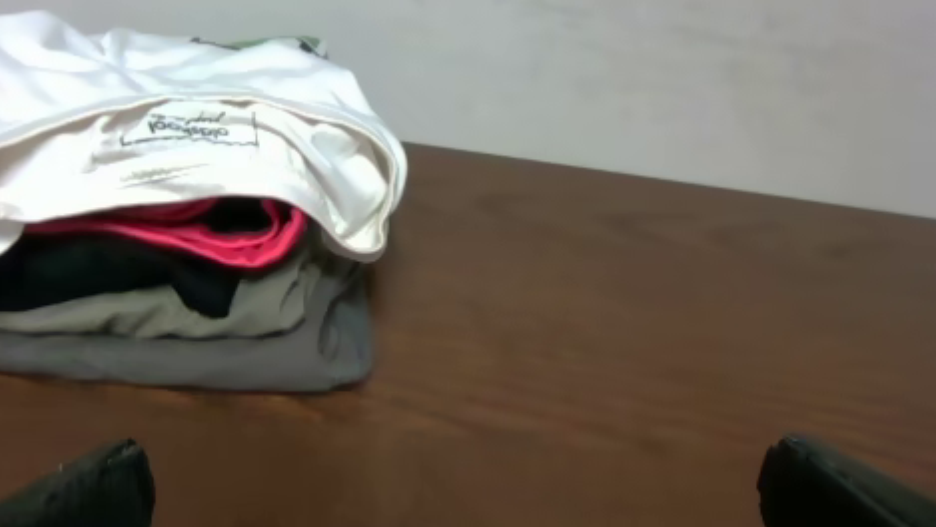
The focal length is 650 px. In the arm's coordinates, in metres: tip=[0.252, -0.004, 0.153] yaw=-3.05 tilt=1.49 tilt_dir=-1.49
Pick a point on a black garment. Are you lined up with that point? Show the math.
Black garment: pixel (58, 268)
Where the gripper would land if lowered straight down: below the image
Error right in the image ~ -0.162 m
Error up in the image ~ 0.175 m
Image right, in the arm's axes = (cos(yaw), sin(yaw)) = (cos(-3.05), sin(-3.05)) = (-0.996, -0.091)
Image up, in the arm's axes = (-sin(yaw), cos(yaw)) = (0.091, -0.996)
Move = error right * image right + error up * image up = -0.162 * (-0.996, -0.091) + 0.175 * (0.091, -0.996) = (0.177, -0.160) m
New position = tip + move = (0.252, -0.004) + (0.177, -0.160) = (0.429, -0.164) m
Length of the move = sqrt(0.177**2 + (-0.160)**2) = 0.239 m
Lined up (within 0.02 m)? 0.239 >= 0.02, so no
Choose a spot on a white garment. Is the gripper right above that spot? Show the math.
White garment: pixel (66, 122)
Where the gripper would land if lowered straight down: below the image
Error right in the image ~ -0.159 m
Error up in the image ~ 0.191 m
Image right, in the arm's axes = (cos(yaw), sin(yaw)) = (cos(-3.05), sin(-3.05)) = (-0.996, -0.091)
Image up, in the arm's axes = (-sin(yaw), cos(yaw)) = (0.091, -0.996)
Move = error right * image right + error up * image up = -0.159 * (-0.996, -0.091) + 0.191 * (0.091, -0.996) = (0.176, -0.176) m
New position = tip + move = (0.252, -0.004) + (0.176, -0.176) = (0.428, -0.180) m
Length of the move = sqrt(0.176**2 + (-0.176)**2) = 0.249 m
Lined up (within 0.02 m)? 0.249 >= 0.02, so no
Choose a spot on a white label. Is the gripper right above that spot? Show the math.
White label: pixel (218, 122)
Where the gripper would land if lowered straight down: below the image
Error right in the image ~ -0.102 m
Error up in the image ~ 0.210 m
Image right, in the arm's axes = (cos(yaw), sin(yaw)) = (cos(-3.05), sin(-3.05)) = (-0.996, -0.091)
Image up, in the arm's axes = (-sin(yaw), cos(yaw)) = (0.091, -0.996)
Move = error right * image right + error up * image up = -0.102 * (-0.996, -0.091) + 0.210 * (0.091, -0.996) = (0.121, -0.200) m
New position = tip + move = (0.252, -0.004) + (0.121, -0.200) = (0.373, -0.204) m
Length of the move = sqrt(0.121**2 + (-0.200)**2) = 0.234 m
Lined up (within 0.02 m)? 0.234 >= 0.02, so no
